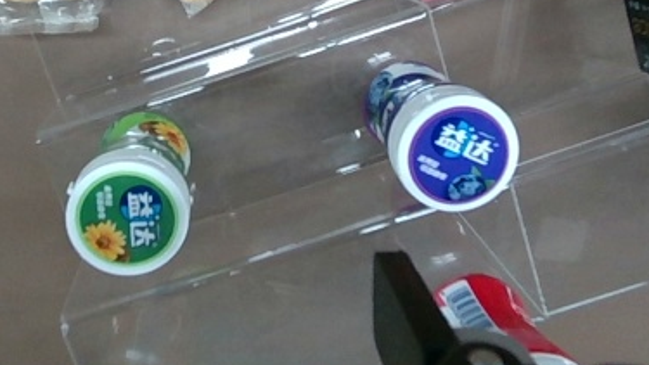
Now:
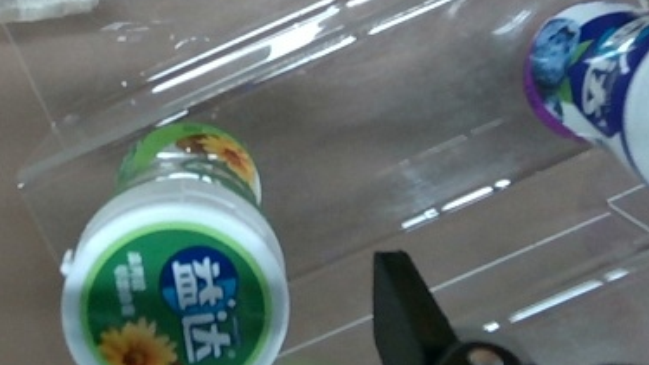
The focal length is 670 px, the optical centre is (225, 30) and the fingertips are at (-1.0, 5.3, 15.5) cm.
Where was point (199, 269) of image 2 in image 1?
[141, 197]
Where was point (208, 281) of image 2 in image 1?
[146, 204]
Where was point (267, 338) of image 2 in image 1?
[174, 238]
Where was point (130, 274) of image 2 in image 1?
[104, 197]
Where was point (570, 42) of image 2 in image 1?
[385, 88]
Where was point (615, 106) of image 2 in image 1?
[387, 131]
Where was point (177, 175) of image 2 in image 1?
[136, 146]
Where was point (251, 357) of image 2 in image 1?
[165, 247]
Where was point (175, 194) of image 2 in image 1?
[132, 157]
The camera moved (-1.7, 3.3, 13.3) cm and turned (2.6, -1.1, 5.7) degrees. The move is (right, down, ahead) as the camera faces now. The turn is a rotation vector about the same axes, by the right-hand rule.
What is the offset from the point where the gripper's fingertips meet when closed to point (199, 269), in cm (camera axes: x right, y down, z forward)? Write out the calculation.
Same point in image 1: (141, 197)
Lens distortion: small
Without the rotation = (141, 197) rotated by (-2.6, 1.1, -5.7) degrees = (172, 236)
Parallax in y = 236 - 269 = -33 px
Pixels from centre = 236 - 30 = 206 px
Depth = (focal length * move down - pixels from centre * move ahead) / parallax = (670 * 3.3 - 206 * 13.3) / (-33) = (2211 - 2739.8) / (-33) = -528.8 / (-33) = 16.0 cm
Right of the camera = (x - centre x) * depth / focal length = (199 - 225) * 16.0 / 670 = -0.6 cm
Down from the camera = (y - centre y) * depth / focal length = (269 - 30) * 16.0 / 670 = 5.7 cm
From the fingertips = (right, down, depth) - fingertips = (-0.6, 5.7, 16.0) - (-1.0, 5.3, 15.5) = (0.4, 0.4, 0.5) cm
Between the fingers? maybe
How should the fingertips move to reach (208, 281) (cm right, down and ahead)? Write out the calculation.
Same point in image 1: (146, 204)
Lens distortion: small
Without the rotation = (146, 204) rotated by (-2.6, 1.1, -5.7) degrees = (177, 243)
Parallax in y = 243 - 281 = -38 px
Pixels from centre = 243 - 30 = 213 px
Depth = (focal length * move down - pixels from centre * move ahead) / parallax = (670 * 3.3 - 213 * 13.3) / (-38) = (2211 - 2832.9) / (-38) = -621.9 / (-38) = 16.4 cm
Right of the camera = (x - centre x) * depth / focal length = (208 - 225) * 16.4 / 670 = -0.4 cm
Down from the camera = (y - centre y) * depth / focal length = (281 - 30) * 16.4 / 670 = 6.1 cm
From the fingertips = (right, down, depth) - fingertips = (-0.4, 6.1, 16.4) - (-1.0, 5.3, 15.5) = (0.6, 0.8, 0.9) cm
Between the fingers? maybe
